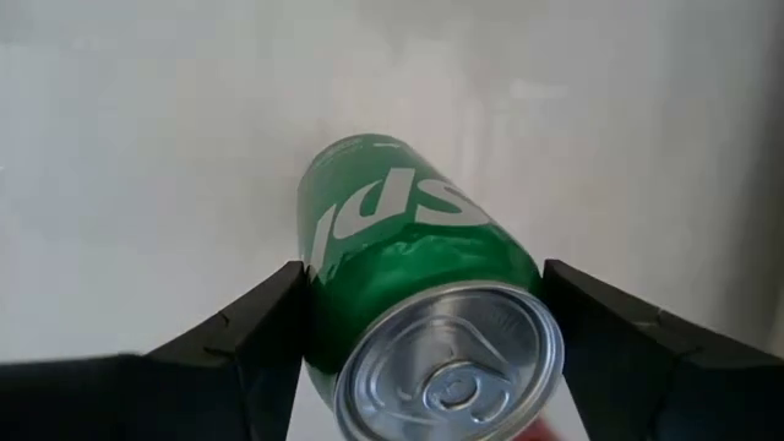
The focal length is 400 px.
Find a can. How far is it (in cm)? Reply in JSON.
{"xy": [434, 353], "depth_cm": 8.0}
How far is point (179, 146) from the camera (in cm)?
21.0
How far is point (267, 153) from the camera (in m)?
0.217
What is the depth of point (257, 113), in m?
0.214
